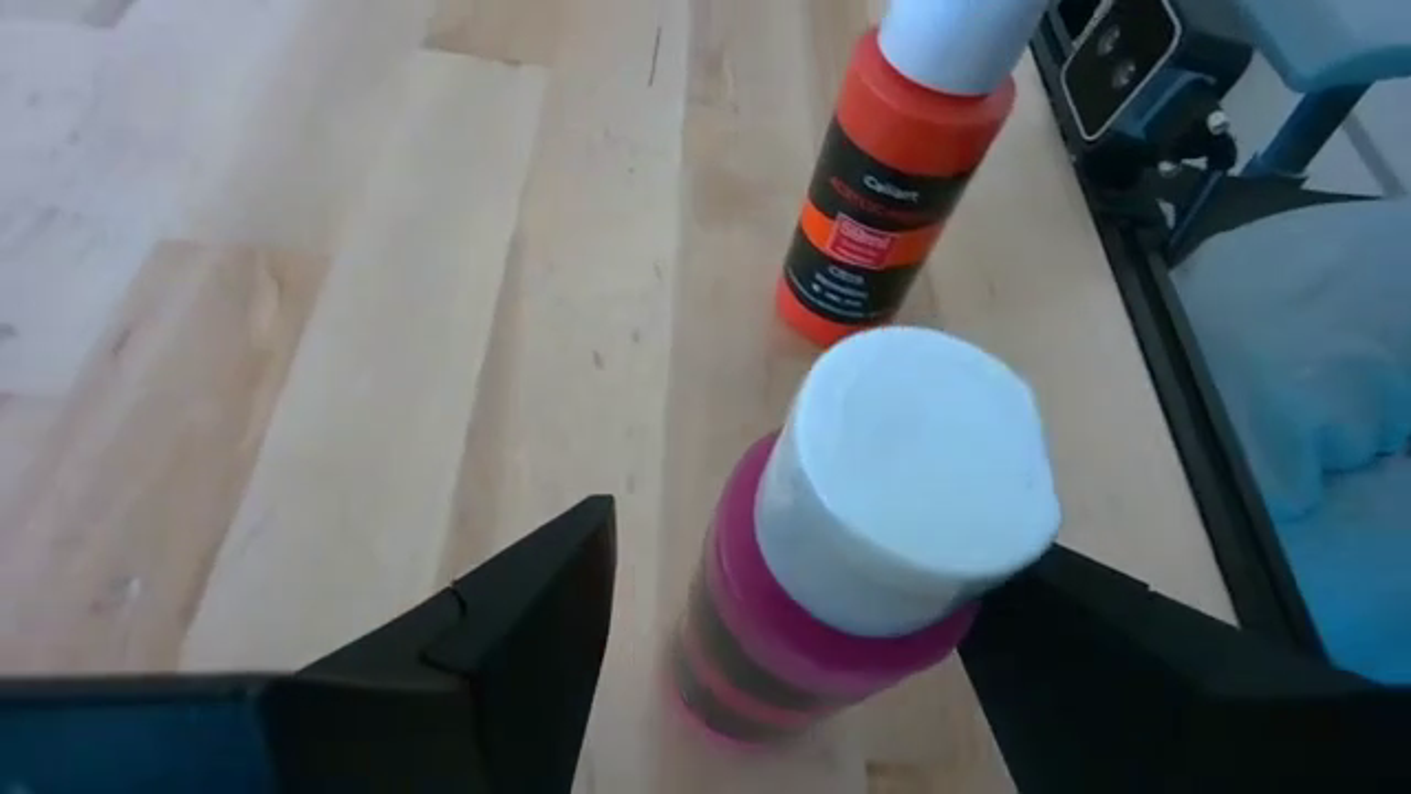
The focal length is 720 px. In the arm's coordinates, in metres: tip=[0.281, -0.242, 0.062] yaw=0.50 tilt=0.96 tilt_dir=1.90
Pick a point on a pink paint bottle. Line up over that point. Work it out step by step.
Pink paint bottle: at (889, 506)
Spot straight below the gripper: (777, 527)
Offset right in the picture ≈ -0.001 m
Offset up in the picture ≈ -0.014 m, after correcting for the viewing angle (in raw pixels, the point is above the landing spot)
Picture right, in the arm's axes = (cos(yaw), sin(yaw)) = (cos(0.50), sin(0.50)) = (0.878, 0.479)
Picture up, in the arm's axes = (-sin(yaw), cos(yaw)) = (-0.479, 0.878)
Move = offset right × picture right + offset up × picture up = -0.001 × (0.878, 0.479) + (-0.014) × (-0.479, 0.878) = (0.006, -0.013) m
Target = tip + move = (0.281, -0.242) + (0.006, -0.013) = (0.287, -0.255) m
Distance to move = √(0.006² + (-0.013)²) = 0.014 m
Lined up to begin with (within 0.02 m)? 0.014 < 0.02, so yes
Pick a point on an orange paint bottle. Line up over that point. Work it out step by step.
Orange paint bottle: at (929, 84)
Spot straight below the gripper: (777, 527)
Offset right in the picture ≈ 0.023 m
Offset up in the picture ≈ 0.075 m
Picture right, in the arm's axes = (cos(yaw), sin(yaw)) = (cos(0.50), sin(0.50)) = (0.878, 0.479)
Picture up, in the arm's axes = (-sin(yaw), cos(yaw)) = (-0.479, 0.878)
Move = offset right × picture right + offset up × picture up = 0.023 × (0.878, 0.479) + 0.075 × (-0.479, 0.878) = (-0.016, 0.077) m
Target = tip + move = (0.281, -0.242) + (-0.016, 0.077) = (0.265, -0.165) m
Distance to move = √((-0.016)² + 0.077²) = 0.079 m
Lined up to begin with (within 0.02 m)? 0.079 ≥ 0.02, so no
